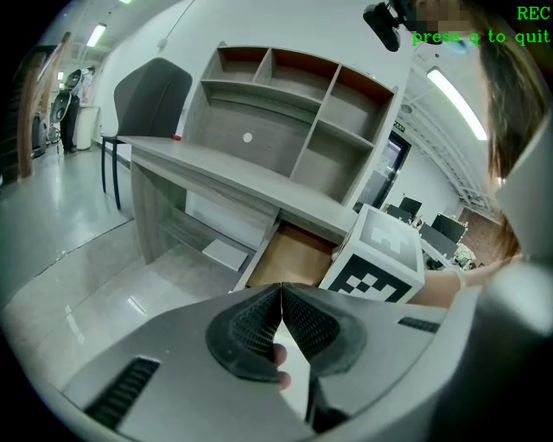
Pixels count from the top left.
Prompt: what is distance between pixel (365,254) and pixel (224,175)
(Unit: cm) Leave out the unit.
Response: 25.0

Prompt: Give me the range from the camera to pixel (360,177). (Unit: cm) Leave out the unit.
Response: 45.4

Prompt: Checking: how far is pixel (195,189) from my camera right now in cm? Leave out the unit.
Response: 30.2

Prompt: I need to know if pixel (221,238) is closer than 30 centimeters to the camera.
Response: no

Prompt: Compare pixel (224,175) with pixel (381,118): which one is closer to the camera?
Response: pixel (224,175)

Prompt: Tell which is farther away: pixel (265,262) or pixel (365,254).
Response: pixel (265,262)

